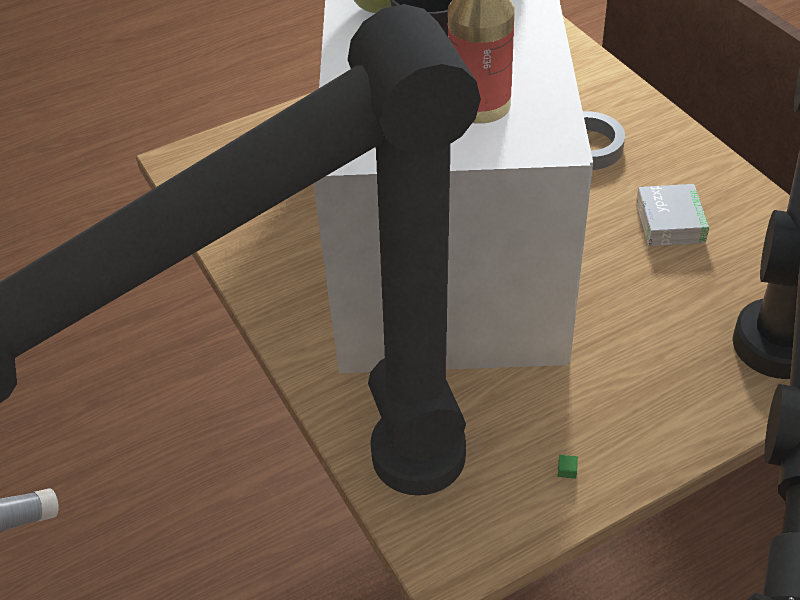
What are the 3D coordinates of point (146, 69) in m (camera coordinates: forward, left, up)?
(2.826, 0.673, 0.612)

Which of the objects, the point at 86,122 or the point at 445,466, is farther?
the point at 86,122

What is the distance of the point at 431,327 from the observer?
3.229ft

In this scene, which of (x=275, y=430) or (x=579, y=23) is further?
(x=579, y=23)

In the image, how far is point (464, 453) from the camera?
1150 mm

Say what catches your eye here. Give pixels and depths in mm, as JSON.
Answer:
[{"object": "block", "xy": [567, 466], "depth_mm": 1146}]

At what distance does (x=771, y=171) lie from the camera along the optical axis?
1657mm

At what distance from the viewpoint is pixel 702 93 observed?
5.682 feet

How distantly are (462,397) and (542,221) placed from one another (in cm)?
25.2

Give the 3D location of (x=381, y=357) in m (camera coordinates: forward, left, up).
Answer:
(1.246, 0.022, -0.067)

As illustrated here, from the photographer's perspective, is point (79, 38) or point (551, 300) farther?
point (79, 38)

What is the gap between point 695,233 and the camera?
137.5 cm

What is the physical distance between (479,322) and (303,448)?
0.848 metres

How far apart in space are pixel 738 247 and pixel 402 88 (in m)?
0.759

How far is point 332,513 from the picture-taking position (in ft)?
6.137

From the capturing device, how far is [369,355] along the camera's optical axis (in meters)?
1.243

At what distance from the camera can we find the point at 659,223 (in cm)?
137.6

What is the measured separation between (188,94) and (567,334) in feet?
5.853
